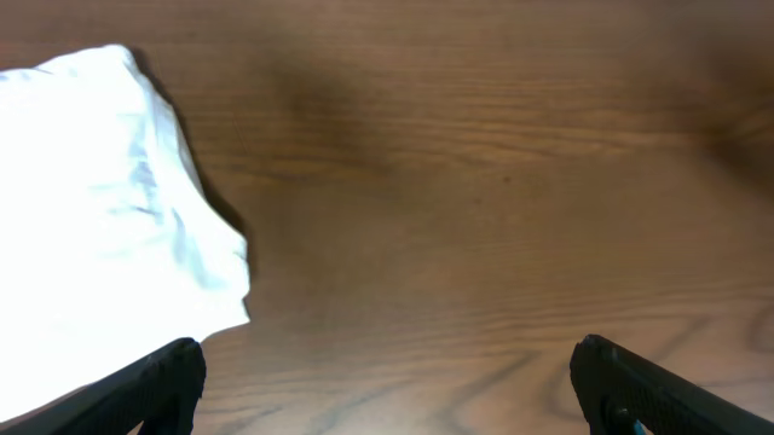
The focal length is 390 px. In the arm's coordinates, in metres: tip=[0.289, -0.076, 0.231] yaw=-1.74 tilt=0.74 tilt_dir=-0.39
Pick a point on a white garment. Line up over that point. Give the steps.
White garment: pixel (125, 279)
Going straight down, the gripper lands at: (329, 330)
Gap right in the image ~ -0.136 m
Gap up in the image ~ 0.032 m
Image right, in the arm's axes = (cos(yaw), sin(yaw)) = (cos(-1.74), sin(-1.74)) = (-0.168, -0.986)
Image up, in the arm's axes = (-sin(yaw), cos(yaw)) = (0.986, -0.168)
Move = gap right * image right + gap up * image up = -0.136 * (-0.168, -0.986) + 0.032 * (0.986, -0.168) = (0.054, 0.129) m
Goal = tip + move = (0.289, -0.076) + (0.054, 0.129) = (0.343, 0.053) m
Distance to move = sqrt(0.054**2 + 0.129**2) = 0.140 m
Lined up before the move (within 0.02 m)? 0.140 >= 0.02, so no
